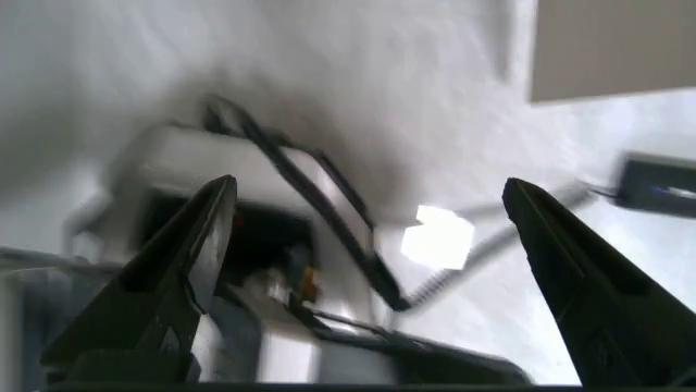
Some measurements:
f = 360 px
Give the depth of the point at (360, 73) relative to the camera. Measure in millimeters.
729mm
Give the depth of the point at (611, 221) relative to the camera. Measure in millimeters.
723mm
Give the depth of the point at (393, 173) relative to the camera. Measure in millimeters.
758mm
